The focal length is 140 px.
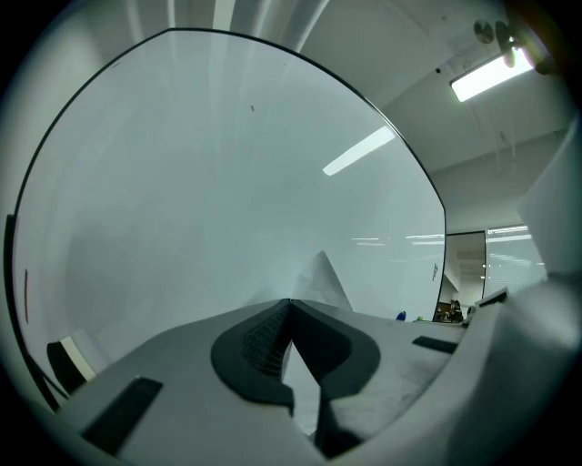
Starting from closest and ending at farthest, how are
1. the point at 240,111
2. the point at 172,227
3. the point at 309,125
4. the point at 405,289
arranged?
the point at 172,227
the point at 240,111
the point at 309,125
the point at 405,289

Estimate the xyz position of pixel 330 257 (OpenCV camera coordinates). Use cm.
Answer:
(4.5, 2.6, 14.9)

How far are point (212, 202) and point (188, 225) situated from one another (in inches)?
1.09

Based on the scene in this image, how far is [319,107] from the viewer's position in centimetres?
16.3

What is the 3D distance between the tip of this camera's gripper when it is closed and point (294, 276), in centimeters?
2.4

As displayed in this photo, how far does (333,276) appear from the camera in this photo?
0.487 ft

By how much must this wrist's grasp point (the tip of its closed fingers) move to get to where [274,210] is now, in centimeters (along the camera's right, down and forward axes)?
(-2.3, -7.5, 1.8)

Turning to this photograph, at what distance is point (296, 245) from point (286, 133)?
129mm

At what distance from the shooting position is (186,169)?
100 millimetres

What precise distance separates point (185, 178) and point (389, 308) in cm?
33.9

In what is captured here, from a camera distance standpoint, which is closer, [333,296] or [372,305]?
[333,296]

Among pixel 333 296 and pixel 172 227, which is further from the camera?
pixel 333 296

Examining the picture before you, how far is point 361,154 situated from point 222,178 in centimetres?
20.4

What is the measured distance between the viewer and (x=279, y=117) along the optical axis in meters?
0.137

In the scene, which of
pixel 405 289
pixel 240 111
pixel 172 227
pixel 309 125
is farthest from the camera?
pixel 405 289

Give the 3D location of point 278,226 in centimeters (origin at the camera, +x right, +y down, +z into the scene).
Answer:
(-1.1, -0.7, 12.9)

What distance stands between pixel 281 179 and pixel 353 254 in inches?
4.85

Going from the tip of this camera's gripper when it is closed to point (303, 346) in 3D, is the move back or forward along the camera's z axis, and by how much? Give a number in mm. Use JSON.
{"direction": "back", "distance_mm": 25}

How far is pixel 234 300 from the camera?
0.357 ft

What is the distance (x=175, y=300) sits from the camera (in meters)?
0.090

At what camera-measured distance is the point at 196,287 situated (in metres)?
0.098

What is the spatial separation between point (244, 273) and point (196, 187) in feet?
0.284

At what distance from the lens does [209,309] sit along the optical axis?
10.0 centimetres

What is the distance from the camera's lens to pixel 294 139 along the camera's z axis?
0.142m

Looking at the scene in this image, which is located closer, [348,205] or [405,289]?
[348,205]

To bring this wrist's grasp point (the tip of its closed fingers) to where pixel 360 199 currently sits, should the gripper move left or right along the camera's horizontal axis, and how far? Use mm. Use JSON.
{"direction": "right", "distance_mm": 89}

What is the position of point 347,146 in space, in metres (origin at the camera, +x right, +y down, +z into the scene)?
(0.086, -0.130, 0.175)
